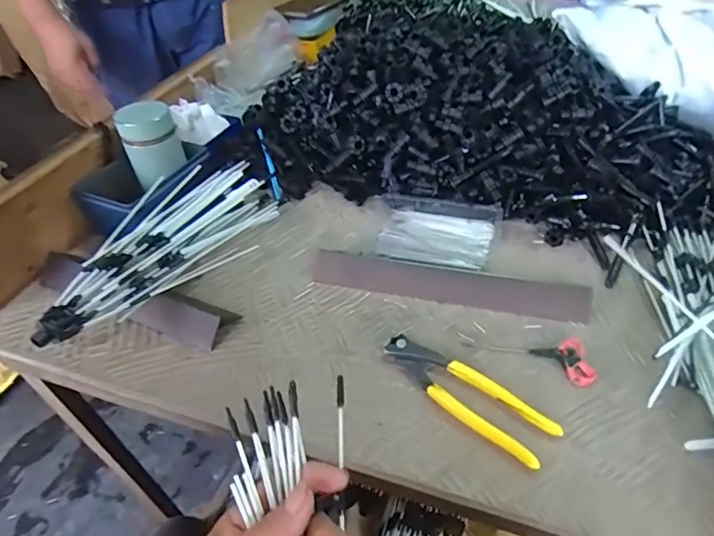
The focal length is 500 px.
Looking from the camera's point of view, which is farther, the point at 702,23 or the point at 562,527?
the point at 702,23

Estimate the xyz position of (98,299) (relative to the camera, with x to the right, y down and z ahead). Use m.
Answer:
(-0.236, 0.029, 0.471)

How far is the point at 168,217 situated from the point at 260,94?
36.5 cm

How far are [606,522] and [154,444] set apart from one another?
4.139 ft

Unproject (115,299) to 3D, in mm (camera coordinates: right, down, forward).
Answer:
(-226, 30, 483)

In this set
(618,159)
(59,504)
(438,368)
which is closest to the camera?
(438,368)

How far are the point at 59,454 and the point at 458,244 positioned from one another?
1299 millimetres

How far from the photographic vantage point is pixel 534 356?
458mm

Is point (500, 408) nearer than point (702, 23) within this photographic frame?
Yes

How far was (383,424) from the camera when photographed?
41.7 cm

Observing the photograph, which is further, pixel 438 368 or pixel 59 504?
pixel 59 504

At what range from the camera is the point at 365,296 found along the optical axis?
0.53m

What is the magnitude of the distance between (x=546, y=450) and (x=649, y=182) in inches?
14.67

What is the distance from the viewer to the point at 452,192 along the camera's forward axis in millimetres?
612

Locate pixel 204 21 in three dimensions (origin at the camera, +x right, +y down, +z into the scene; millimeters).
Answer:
(-353, -576, 1212)

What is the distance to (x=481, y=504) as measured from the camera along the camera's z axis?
36.4 centimetres

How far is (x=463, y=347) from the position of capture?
1.544 feet

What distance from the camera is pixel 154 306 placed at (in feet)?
1.68

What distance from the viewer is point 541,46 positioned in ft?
2.25

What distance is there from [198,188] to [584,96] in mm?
508

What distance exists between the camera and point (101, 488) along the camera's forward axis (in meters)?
1.27

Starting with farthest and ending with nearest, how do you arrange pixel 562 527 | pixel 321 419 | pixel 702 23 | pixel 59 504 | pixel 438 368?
1. pixel 59 504
2. pixel 702 23
3. pixel 438 368
4. pixel 321 419
5. pixel 562 527

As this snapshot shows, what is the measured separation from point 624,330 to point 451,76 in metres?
0.40
